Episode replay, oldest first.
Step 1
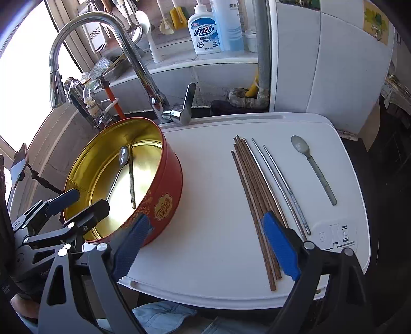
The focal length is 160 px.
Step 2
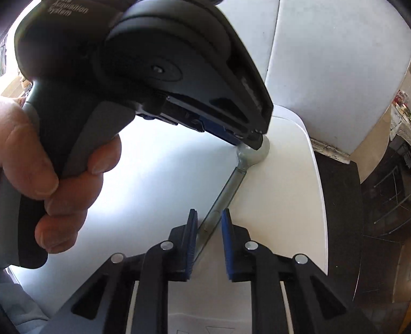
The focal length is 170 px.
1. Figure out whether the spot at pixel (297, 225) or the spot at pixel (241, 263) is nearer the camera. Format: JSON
{"answer": "spot at pixel (241, 263)"}
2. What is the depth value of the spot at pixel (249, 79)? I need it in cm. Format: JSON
{"answer_cm": 6.1}
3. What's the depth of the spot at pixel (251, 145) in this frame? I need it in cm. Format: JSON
{"answer_cm": 14.0}
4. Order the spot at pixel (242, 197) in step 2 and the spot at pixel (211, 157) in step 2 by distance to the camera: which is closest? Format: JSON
{"answer": "spot at pixel (242, 197) in step 2"}
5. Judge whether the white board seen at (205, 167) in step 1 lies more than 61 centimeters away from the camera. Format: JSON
{"answer": false}
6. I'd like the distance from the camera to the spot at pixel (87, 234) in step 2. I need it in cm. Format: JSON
{"answer_cm": 12.0}
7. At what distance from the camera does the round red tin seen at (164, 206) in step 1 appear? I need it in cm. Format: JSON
{"answer_cm": 22.7}
